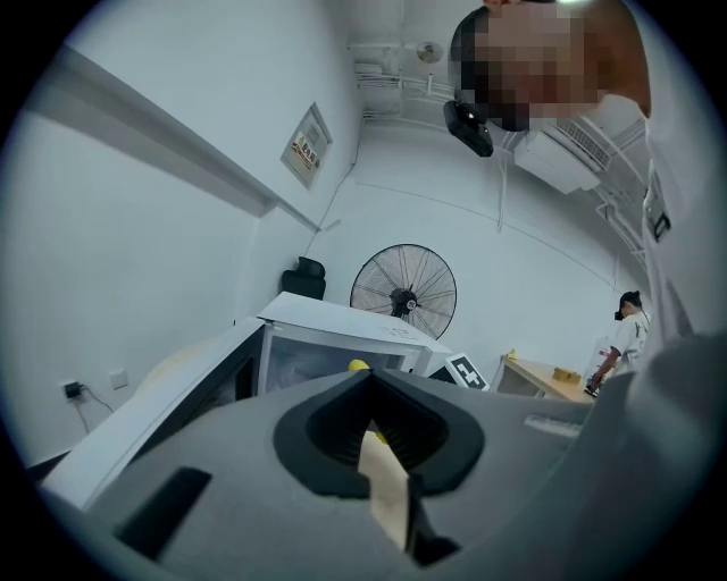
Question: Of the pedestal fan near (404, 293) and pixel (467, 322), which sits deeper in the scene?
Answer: pixel (467, 322)

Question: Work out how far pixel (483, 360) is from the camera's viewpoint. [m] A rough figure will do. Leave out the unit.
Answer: 1.53

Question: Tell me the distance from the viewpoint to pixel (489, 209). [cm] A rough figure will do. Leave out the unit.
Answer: 150

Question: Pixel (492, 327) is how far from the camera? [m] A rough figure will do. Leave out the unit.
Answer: 1.51

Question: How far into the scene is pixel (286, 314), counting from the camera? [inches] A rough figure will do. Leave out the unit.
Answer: 13

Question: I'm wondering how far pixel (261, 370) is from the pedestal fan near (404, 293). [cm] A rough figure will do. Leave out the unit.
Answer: 102

